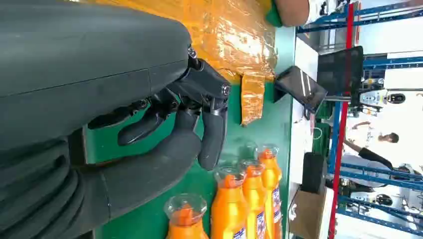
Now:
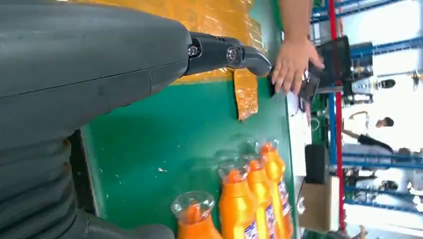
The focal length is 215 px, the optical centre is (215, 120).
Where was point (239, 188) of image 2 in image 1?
[233, 194]
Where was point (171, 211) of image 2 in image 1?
[164, 212]
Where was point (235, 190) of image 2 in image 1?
[229, 195]
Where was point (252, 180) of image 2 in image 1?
[247, 186]
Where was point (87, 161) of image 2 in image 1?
[86, 158]
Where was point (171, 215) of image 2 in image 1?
[164, 215]
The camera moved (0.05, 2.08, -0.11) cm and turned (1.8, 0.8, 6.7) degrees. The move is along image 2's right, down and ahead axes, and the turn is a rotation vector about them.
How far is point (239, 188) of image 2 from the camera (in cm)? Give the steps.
Match in image 1: (233, 194)
Lens distortion: small
Without the rotation = (233, 194) rotated by (-1.8, -0.8, -6.7) degrees = (239, 199)
Parallax in y = 199 − 188 = 11 px
Pixels from centre = 199 − 120 = 79 px
Depth = (focal length × move down − pixels from centre × move ahead) ÷ parallax = (215 × 2.08 − 79 × (-0.11)) ÷ 11 = (447.2 − (-8.69)) ÷ 11 = 455.89 ÷ 11 = 41.4 cm
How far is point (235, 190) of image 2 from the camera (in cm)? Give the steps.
Match in image 1: (229, 195)
Lens distortion: small
Without the rotation = (229, 195) rotated by (-1.8, -0.8, -6.7) degrees = (235, 201)
Parallax in y = 201 − 190 = 11 px
Pixels from centre = 201 − 120 = 81 px
Depth = (focal length × move down − pixels from centre × move ahead) ÷ parallax = (215 × 2.08 − 81 × (-0.11)) ÷ 11 = (447.2 − (-8.91)) ÷ 11 = 456.11 ÷ 11 = 41.5 cm
